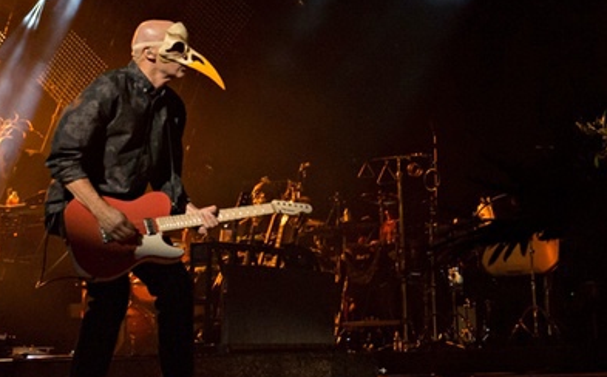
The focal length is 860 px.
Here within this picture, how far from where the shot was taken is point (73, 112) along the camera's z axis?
342cm

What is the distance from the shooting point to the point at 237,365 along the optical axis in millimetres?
5590

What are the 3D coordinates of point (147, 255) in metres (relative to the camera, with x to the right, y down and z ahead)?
(-0.58, 0.25, 3.39)

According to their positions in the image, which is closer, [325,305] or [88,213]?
[88,213]

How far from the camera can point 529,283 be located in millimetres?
8751

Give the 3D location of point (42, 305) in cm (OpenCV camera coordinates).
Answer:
(-237, 105, 830)

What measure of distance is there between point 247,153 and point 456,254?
7.80 m

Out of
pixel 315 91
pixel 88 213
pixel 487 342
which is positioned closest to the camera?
pixel 88 213

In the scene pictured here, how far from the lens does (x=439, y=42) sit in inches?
370

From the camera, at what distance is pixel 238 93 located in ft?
37.9

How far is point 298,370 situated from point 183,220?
2.93 m

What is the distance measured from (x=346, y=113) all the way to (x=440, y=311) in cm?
263

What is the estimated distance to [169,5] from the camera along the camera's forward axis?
11.8 meters

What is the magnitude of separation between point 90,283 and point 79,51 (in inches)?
394

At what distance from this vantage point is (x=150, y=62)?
3.60 metres

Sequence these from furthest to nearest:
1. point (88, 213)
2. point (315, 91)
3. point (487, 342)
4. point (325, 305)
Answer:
1. point (315, 91)
2. point (487, 342)
3. point (325, 305)
4. point (88, 213)

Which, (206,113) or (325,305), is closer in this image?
(325,305)

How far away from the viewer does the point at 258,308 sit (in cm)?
621

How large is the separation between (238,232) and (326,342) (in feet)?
10.7

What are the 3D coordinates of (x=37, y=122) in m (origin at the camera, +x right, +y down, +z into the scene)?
(-4.06, -1.04, 13.67)

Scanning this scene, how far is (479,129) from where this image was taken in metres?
9.16

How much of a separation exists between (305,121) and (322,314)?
179 inches

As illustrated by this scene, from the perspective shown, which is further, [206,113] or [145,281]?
[206,113]
